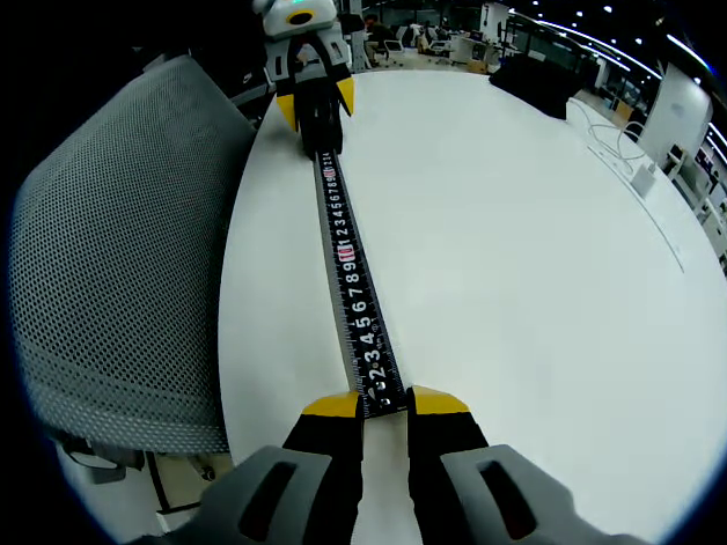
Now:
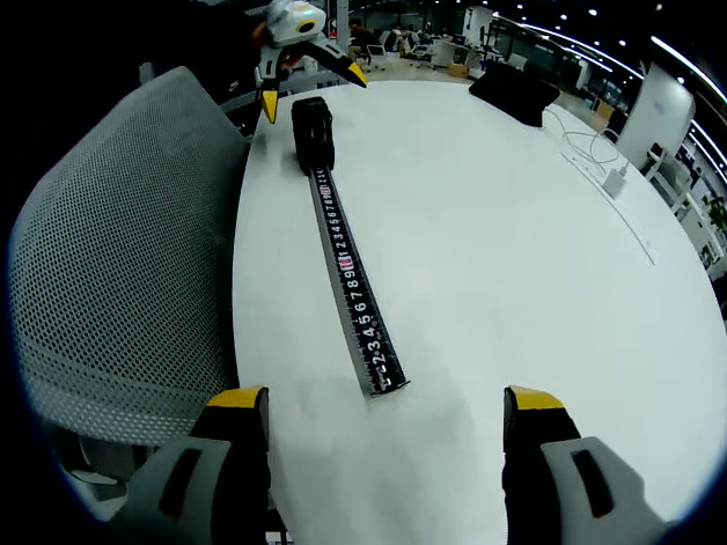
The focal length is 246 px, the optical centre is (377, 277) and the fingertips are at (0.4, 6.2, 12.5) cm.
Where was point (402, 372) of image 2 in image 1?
[403, 392]
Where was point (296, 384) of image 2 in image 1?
[281, 400]
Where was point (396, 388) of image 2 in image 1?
[395, 411]
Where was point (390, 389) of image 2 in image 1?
[388, 410]
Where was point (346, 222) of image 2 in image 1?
[350, 206]
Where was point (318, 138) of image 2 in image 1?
[323, 118]
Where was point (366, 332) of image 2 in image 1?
[364, 339]
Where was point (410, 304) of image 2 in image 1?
[418, 308]
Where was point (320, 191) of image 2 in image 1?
[323, 173]
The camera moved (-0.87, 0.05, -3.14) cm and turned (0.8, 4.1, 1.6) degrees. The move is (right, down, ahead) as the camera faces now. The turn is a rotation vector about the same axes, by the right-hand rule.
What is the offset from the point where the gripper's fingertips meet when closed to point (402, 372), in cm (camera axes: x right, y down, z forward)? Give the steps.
In image 1: (403, 392)
Lens distortion: too large to triangulate
Depth ~ 15.2 cm
Right of the camera ~ 1.6 cm
Down from the camera ~ 6.2 cm
Offset = (right, down, depth) - fingertips = (1.6, 6.2, 15.2) - (0.4, 6.2, 12.5) = (1.2, 0.0, 2.7) cm
If I closed now, would that point be between the fingertips? no
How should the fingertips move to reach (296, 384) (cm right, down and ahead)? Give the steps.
In image 1: (281, 400)
Lens distortion: too large to triangulate
Depth ~ 15.6 cm
Right of the camera ~ -5.7 cm
Down from the camera ~ 7.6 cm
Offset = (right, down, depth) - fingertips = (-5.7, 7.6, 15.6) - (0.4, 6.2, 12.5) = (-6.1, 1.4, 3.1) cm
If I closed now, would that point be between the fingertips? no
